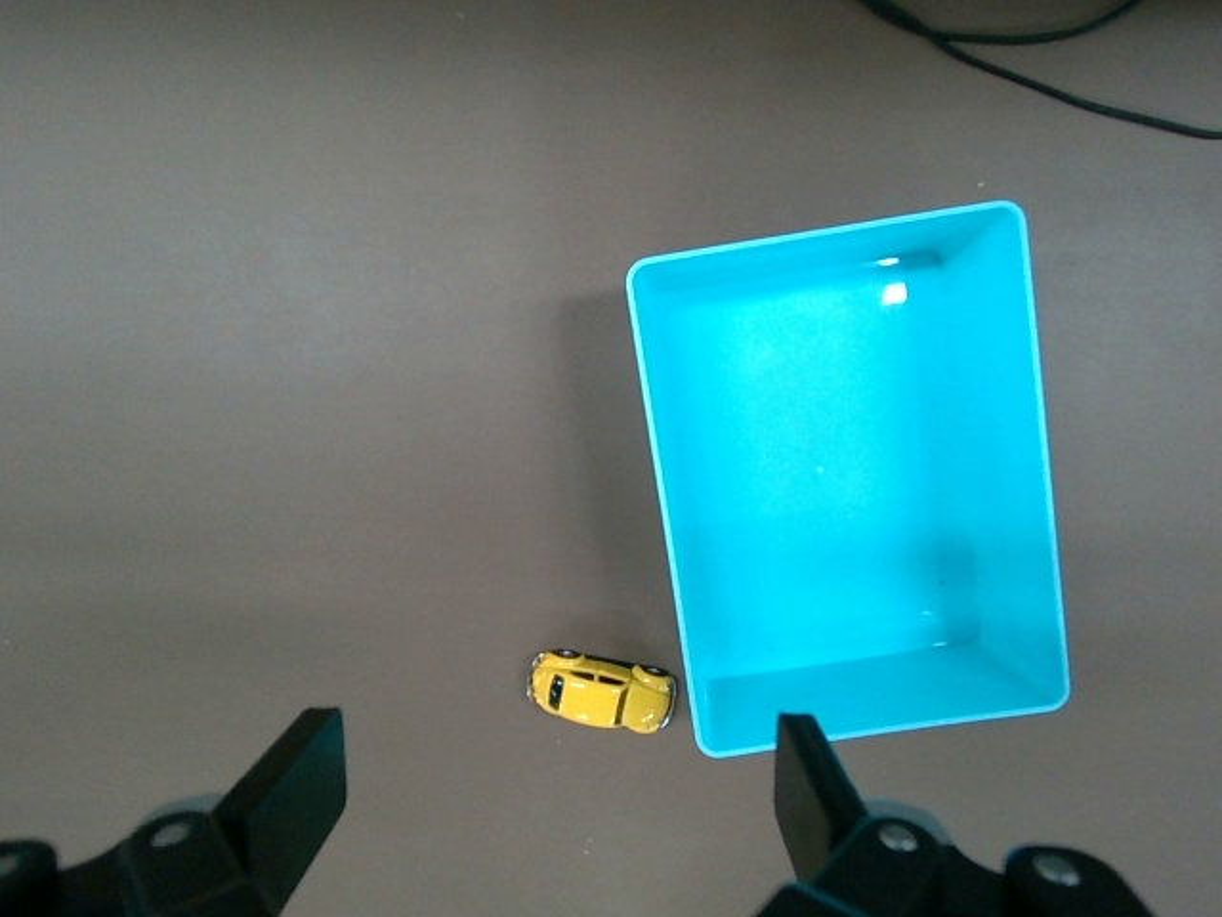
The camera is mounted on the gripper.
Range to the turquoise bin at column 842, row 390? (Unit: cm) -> 54.6
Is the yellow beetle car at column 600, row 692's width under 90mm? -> Yep
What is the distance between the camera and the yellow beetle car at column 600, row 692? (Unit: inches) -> 21.4
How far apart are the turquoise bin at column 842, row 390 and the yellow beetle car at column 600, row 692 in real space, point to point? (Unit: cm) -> 28.6
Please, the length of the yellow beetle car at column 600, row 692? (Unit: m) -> 0.112
